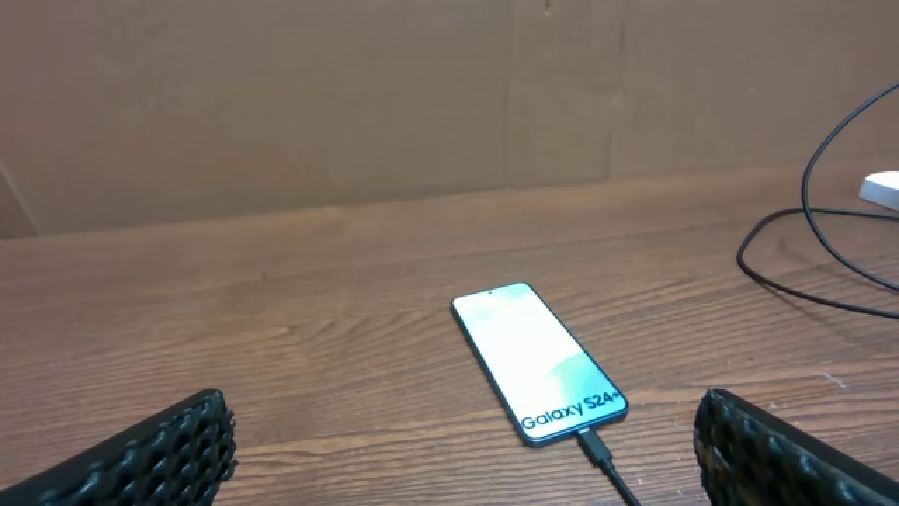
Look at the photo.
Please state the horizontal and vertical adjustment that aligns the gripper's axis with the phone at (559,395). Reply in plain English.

Move the gripper 0.073 meters right and 0.145 meters down.

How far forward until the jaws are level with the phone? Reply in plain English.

0.160 meters more.

